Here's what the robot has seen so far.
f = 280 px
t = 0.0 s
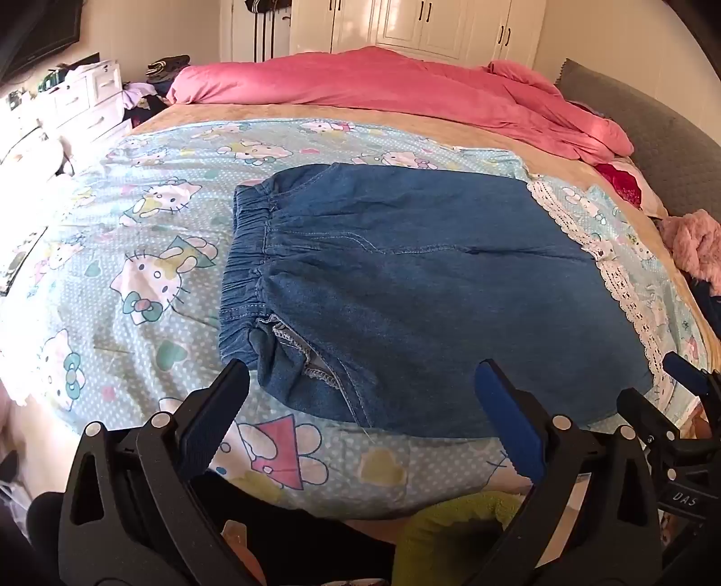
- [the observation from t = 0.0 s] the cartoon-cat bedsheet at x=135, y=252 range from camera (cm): 22.2
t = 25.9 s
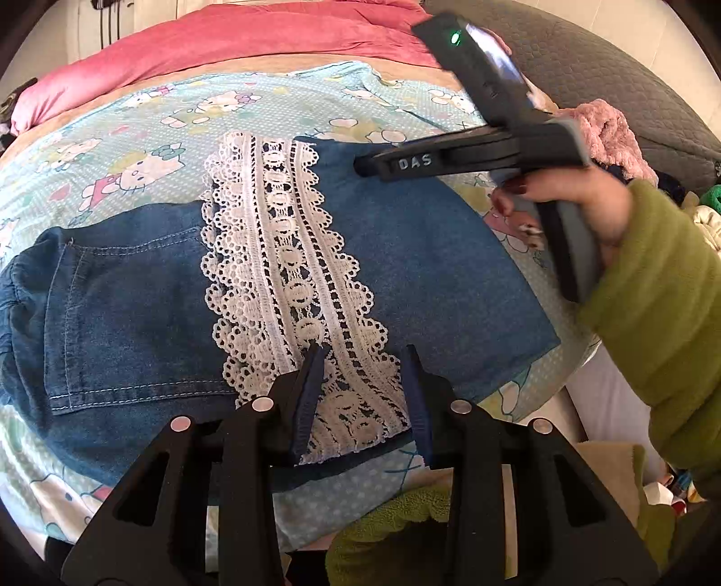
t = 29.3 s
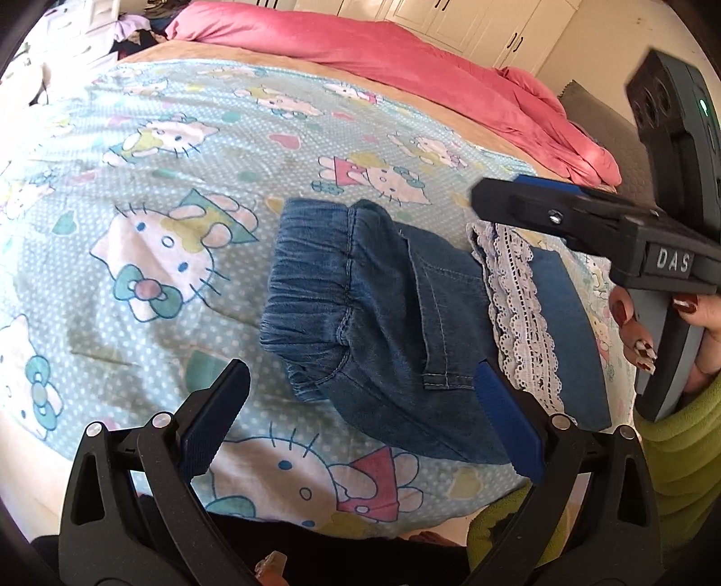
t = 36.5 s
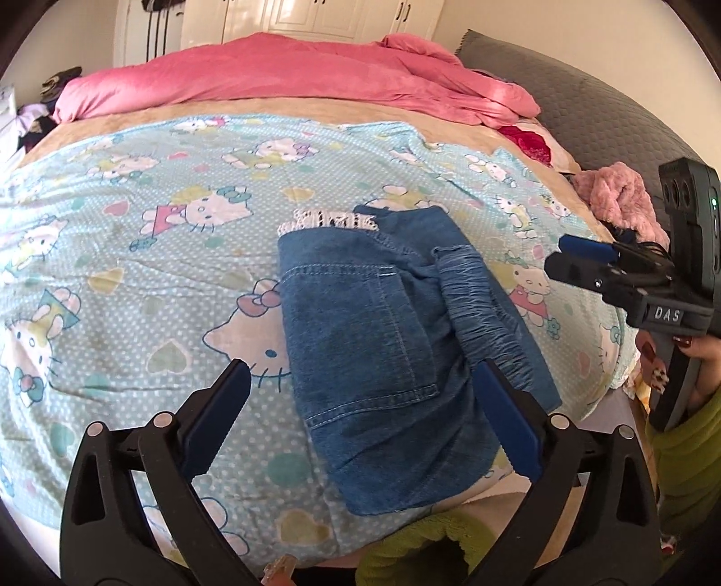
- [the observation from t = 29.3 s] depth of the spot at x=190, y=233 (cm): 15.4
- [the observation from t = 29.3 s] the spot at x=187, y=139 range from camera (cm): 21.0
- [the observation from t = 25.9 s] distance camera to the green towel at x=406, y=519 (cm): 10.2
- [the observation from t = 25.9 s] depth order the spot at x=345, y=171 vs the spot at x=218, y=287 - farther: spot at x=345, y=171
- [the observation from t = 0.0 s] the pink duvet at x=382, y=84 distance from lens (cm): 61.3
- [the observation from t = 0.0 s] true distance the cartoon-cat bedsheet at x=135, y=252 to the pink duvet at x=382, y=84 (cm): 71.6
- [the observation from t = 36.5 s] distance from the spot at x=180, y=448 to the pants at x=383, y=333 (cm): 11.8
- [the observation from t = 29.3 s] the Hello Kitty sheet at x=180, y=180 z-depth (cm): 17.8
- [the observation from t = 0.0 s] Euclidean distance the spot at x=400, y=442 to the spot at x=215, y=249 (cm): 22.9
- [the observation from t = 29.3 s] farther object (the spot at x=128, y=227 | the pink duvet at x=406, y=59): pink duvet at x=406, y=59
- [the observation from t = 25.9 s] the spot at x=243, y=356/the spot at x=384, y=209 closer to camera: spot at x=243, y=356
